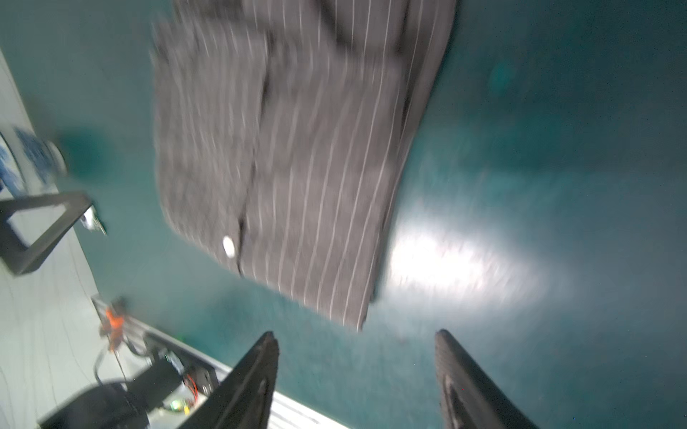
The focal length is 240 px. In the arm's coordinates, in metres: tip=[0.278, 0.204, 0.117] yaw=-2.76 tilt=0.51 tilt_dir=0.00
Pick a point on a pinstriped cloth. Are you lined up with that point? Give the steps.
Pinstriped cloth: at (294, 85)
Where the gripper would land: (407, 242)
Offset right in the picture ≈ -0.078 m
Offset up in the picture ≈ 0.106 m
Picture right, in the arm's axes = (cos(yaw), sin(yaw)) = (cos(-2.76), sin(-2.76)) = (-0.928, -0.372)
Picture up, in the arm's axes = (-sin(yaw), cos(yaw)) = (0.372, -0.928)
Move = offset right × picture right + offset up × picture up = -0.078 × (-0.928, -0.372) + 0.106 × (0.372, -0.928) = (0.112, -0.069) m
Goal = tip + move = (0.278, 0.204) + (0.112, -0.069) = (0.390, 0.135) m
Length of the move = √(0.112² + (-0.069)²) = 0.132 m
Lined up (within 0.02 m)? 0.132 ≥ 0.02, so no
